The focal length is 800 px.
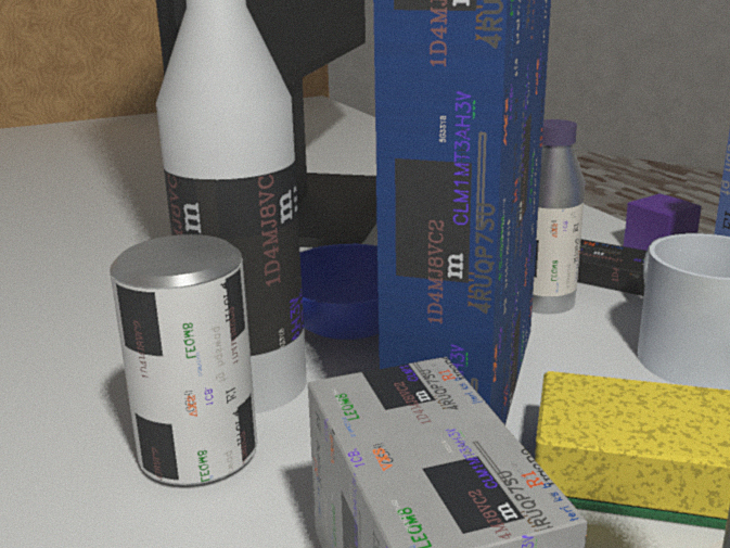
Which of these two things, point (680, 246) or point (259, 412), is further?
point (680, 246)

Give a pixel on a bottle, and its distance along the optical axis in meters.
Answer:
(558, 220), 0.587 meters

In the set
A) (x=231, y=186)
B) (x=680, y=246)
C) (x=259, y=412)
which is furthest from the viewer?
(x=680, y=246)

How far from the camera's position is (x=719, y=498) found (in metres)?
0.386

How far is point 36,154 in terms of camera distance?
43.59 inches

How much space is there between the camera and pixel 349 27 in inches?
38.23

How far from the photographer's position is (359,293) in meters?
0.637

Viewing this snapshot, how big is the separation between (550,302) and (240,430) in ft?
0.922

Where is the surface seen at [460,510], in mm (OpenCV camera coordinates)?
(33, 83, 282)

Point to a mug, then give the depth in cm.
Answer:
(708, 310), 49.0 cm

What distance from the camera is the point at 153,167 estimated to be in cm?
103.3

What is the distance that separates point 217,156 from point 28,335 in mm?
263

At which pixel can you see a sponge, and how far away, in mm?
[642, 446], 392 mm

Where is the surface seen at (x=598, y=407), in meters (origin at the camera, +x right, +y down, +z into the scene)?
(0.123, 0.071, 0.425)

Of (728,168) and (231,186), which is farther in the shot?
(728,168)

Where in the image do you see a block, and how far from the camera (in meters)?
[658, 219], 0.698 meters

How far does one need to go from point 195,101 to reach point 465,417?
8.66 inches

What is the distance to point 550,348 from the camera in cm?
56.6

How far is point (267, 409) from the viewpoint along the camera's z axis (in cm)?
50.1

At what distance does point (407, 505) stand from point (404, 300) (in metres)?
0.125

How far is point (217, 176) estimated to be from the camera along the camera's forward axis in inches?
17.27
